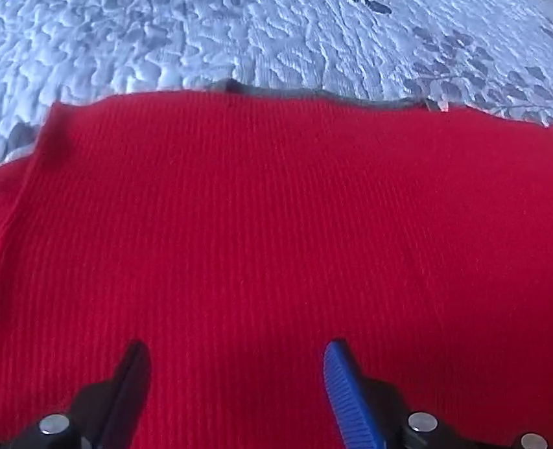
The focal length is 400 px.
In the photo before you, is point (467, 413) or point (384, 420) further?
point (467, 413)

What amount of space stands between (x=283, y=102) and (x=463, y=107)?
0.143 meters

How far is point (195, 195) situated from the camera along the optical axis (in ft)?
0.646

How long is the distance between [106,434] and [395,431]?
63 mm

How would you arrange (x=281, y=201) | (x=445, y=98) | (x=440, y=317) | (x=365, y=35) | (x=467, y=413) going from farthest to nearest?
(x=365, y=35)
(x=445, y=98)
(x=281, y=201)
(x=440, y=317)
(x=467, y=413)

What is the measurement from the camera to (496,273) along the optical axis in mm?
197

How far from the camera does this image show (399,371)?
0.155 meters

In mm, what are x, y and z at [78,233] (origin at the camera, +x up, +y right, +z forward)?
(-4, -91, 168)

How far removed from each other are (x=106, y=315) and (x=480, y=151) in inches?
9.95

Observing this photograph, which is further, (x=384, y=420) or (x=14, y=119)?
(x=14, y=119)

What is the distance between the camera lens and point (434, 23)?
0.365 metres

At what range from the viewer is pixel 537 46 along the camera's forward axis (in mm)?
371

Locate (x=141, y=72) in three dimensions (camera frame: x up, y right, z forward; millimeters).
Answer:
(109, -93, 255)

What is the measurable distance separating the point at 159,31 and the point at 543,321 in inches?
13.48

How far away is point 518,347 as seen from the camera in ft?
0.561

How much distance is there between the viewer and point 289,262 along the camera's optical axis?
7.07 inches

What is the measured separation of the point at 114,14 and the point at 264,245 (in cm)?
26.7

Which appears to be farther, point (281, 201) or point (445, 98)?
point (445, 98)

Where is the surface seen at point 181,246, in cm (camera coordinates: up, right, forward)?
(-1.0, -4.3, 17.7)

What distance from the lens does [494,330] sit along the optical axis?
0.174 m

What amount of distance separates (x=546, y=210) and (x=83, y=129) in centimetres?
30.9

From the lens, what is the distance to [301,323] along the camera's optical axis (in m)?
0.161

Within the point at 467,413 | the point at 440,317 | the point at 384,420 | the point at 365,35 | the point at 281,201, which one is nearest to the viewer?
the point at 384,420
